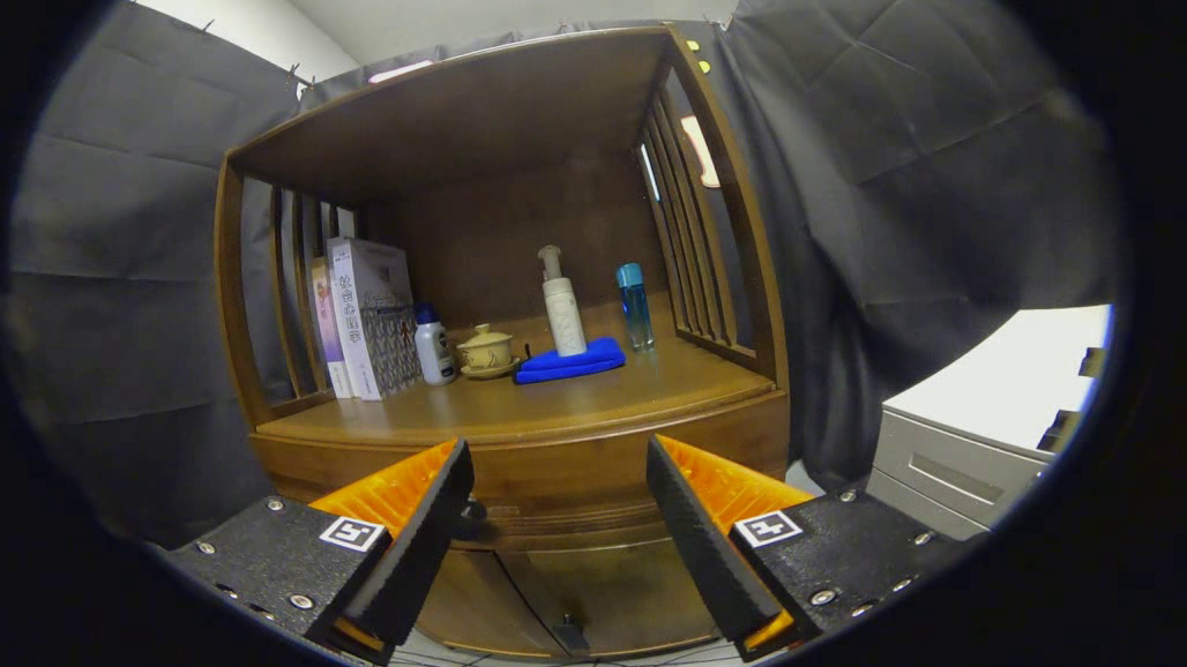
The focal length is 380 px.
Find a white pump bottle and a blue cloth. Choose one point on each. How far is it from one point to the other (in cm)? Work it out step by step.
White pump bottle: pixel (562, 310), depth ≈ 54.8 cm
Blue cloth: pixel (604, 357), depth ≈ 46.1 cm
Difference across the image ≈ 7.8 cm
Depth difference = 54.8 − 46.1 = 8.7 cm
Distance = √(difference across the image² + depth difference²) = √(7.8² + 8.7²) = 11.7 cm
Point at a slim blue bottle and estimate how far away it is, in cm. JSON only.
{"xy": [629, 274], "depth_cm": 53.0}
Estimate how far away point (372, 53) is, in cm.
211.9
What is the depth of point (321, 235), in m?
0.533
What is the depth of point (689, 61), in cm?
27.8
